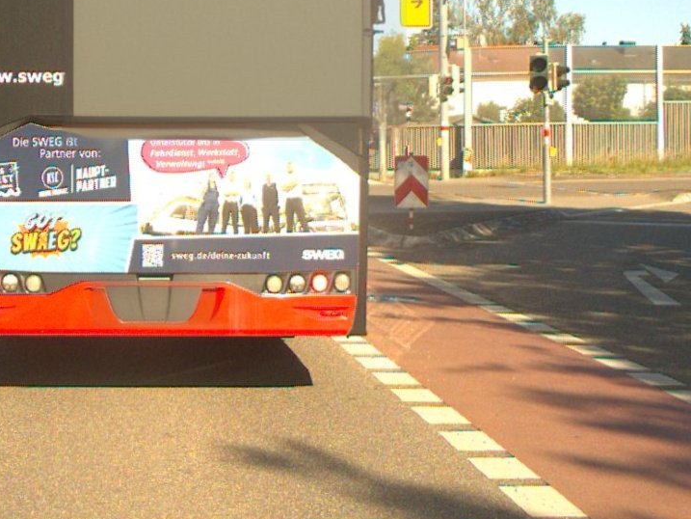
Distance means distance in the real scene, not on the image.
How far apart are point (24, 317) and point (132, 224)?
81 cm

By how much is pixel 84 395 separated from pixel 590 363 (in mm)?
3815

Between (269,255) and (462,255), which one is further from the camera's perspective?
(462,255)

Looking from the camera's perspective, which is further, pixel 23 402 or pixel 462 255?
pixel 462 255

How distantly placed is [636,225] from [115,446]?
20.3 metres

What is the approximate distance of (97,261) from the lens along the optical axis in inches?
353

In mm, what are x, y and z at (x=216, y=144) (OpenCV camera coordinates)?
(-747, -639, 9018)

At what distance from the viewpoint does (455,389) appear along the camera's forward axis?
9.95 m

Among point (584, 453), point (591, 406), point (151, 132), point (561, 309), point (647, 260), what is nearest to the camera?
point (584, 453)

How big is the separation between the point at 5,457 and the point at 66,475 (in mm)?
1493

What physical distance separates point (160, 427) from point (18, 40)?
7.58ft

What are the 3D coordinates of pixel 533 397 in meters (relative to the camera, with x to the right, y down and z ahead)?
(1.14, 0.80, 9.82)

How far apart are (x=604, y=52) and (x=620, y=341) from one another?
5556 cm

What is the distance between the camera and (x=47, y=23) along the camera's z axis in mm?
8796

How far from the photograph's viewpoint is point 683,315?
14.5 m

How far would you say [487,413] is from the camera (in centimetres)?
905

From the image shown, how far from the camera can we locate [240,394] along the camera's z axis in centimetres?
958

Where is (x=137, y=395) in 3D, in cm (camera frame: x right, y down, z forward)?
(-126, 78, 940)

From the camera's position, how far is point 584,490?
23.5ft

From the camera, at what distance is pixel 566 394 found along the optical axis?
9.88m

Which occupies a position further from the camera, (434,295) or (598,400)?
(434,295)

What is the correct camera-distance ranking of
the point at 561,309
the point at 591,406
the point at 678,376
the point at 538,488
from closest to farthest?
the point at 538,488 → the point at 591,406 → the point at 678,376 → the point at 561,309

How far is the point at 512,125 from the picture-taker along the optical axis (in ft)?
218
